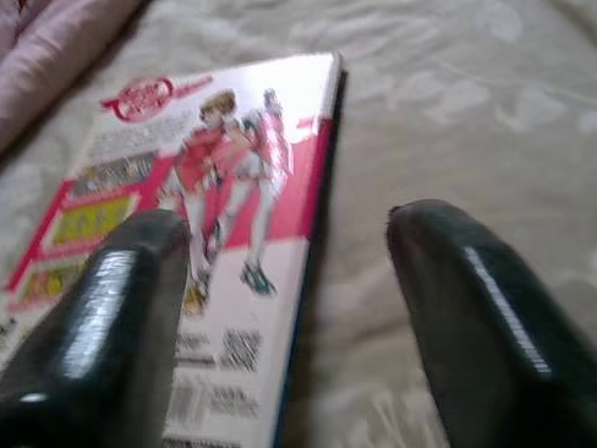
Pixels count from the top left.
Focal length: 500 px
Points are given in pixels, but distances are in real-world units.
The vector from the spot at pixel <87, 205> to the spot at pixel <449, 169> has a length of 16.7 centimetres.
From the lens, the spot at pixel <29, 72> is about 33.0 centimetres away.
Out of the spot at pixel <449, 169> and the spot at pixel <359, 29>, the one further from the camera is the spot at pixel <359, 29>.
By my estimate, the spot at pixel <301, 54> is 27.0 centimetres from the camera.
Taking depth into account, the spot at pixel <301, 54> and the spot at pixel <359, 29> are 3.4 centimetres apart.
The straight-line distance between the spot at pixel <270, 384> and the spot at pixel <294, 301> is 2.9 centimetres.
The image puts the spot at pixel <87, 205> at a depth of 23.5 centimetres.
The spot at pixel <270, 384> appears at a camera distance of 14.9 centimetres.
